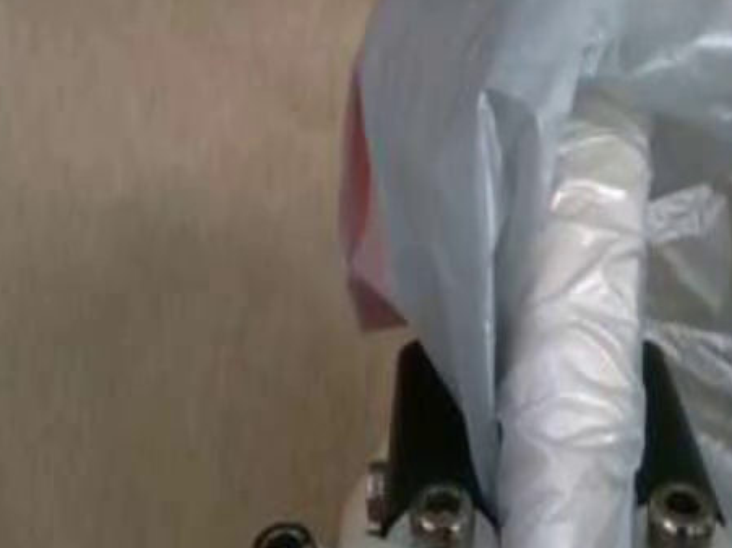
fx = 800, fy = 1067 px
For the point at <163, 498> versus the point at <211, 15>, closer to the camera is the point at <163, 498>.
The depth of the point at <314, 386> is 0.378 meters.
The distance from the camera to the point at <25, 93> is 0.385 meters.
